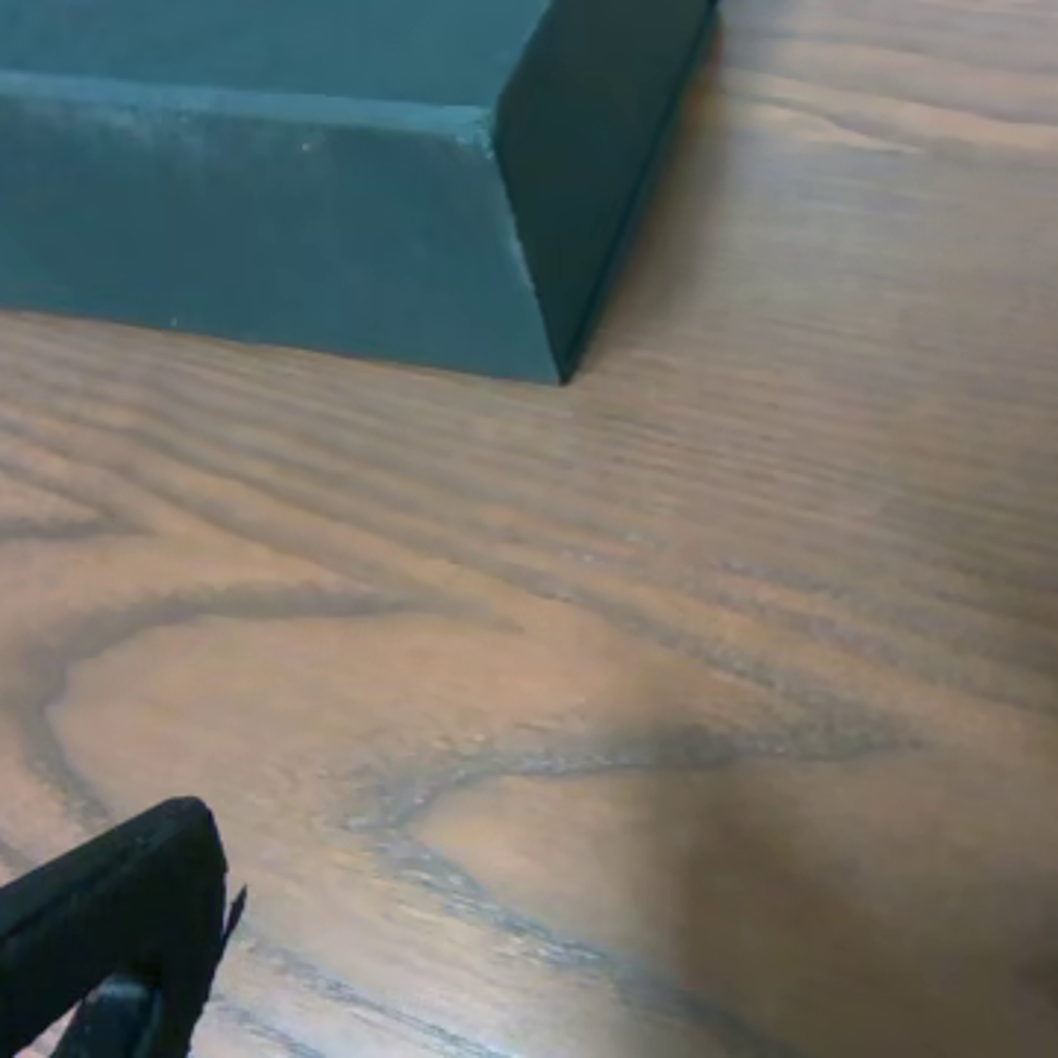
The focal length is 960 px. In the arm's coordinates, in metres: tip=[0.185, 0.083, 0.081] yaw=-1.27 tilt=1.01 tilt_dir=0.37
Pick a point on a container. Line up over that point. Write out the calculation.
Container: at (239, 148)
Going straight down, the gripper lands at: (728, 997)
Offset right in the image ≈ -0.097 m
Offset up in the image ≈ 0.156 m
Image right, in the arm's axes = (cos(yaw), sin(yaw)) = (cos(-1.27), sin(-1.27)) = (0.296, -0.955)
Image up, in the arm's axes = (-sin(yaw), cos(yaw)) = (0.955, 0.296)
Move = offset right × image right + offset up × image up = -0.097 × (0.296, -0.955) + 0.156 × (0.955, 0.296) = (0.120, 0.139) m
Goal = tip + move = (0.185, 0.083) + (0.120, 0.139) = (0.305, 0.222) m
Length of the move = √(0.120² + 0.139²) = 0.184 m
Lined up already (within 0.02 m)? 0.184 ≥ 0.02, so no
